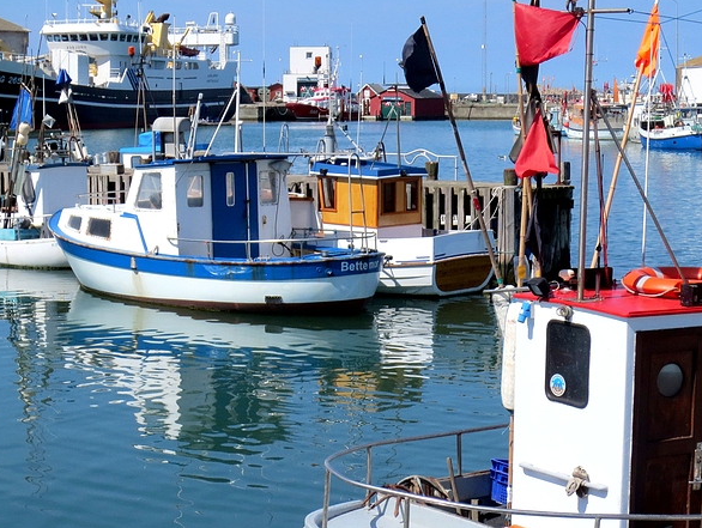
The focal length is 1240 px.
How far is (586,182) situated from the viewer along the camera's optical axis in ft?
28.9

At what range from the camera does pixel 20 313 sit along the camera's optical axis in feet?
86.0

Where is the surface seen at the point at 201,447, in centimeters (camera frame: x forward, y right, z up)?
(1581, -192, -235)

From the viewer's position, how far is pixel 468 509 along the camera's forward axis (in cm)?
933

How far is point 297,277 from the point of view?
2456 centimetres

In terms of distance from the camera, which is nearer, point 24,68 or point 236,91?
point 236,91

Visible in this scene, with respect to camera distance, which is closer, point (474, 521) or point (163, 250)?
point (474, 521)

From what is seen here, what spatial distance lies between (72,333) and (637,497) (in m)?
16.8

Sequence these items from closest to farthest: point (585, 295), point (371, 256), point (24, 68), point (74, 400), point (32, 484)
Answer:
1. point (585, 295)
2. point (32, 484)
3. point (74, 400)
4. point (371, 256)
5. point (24, 68)

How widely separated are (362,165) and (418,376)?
383 inches

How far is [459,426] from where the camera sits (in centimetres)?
1664

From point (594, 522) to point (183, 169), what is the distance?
17868 millimetres

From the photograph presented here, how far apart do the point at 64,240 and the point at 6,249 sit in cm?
480

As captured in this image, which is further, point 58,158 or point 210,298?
point 58,158

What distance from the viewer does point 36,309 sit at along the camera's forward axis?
26.8 meters

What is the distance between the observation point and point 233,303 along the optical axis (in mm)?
25151

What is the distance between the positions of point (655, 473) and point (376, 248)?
59.9ft

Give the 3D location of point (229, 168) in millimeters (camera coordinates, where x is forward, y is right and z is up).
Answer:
(25854, -2536, 1996)

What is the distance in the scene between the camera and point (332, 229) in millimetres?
28479

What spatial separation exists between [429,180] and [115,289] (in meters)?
8.64

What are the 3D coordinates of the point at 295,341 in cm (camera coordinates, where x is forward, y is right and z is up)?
(2287, -103, -144)

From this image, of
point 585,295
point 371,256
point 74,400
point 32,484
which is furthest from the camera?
point 371,256

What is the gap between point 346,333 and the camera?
23609mm
